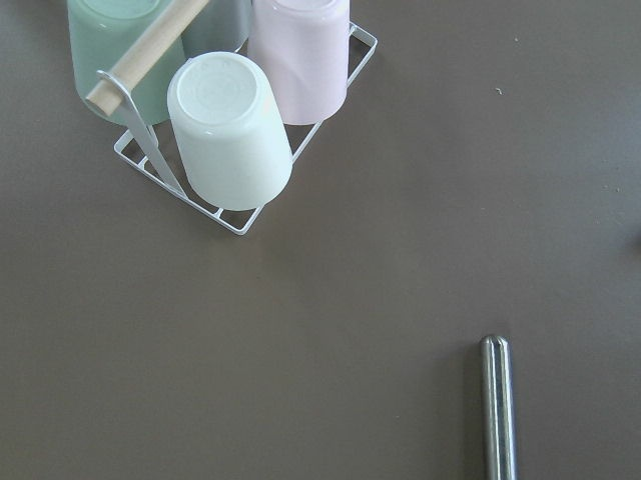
camera depth of the steel rod at (498,401) (cm) = 37.6
pixel (521,147) depth value (cm) = 44.6
pixel (370,357) range from camera (cm) = 39.0
